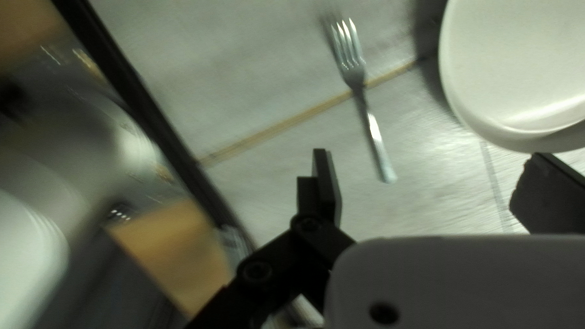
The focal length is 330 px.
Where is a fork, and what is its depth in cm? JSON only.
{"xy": [344, 40], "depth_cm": 31.4}
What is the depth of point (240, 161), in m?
0.37
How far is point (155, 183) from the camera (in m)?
0.37
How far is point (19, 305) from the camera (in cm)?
19.2
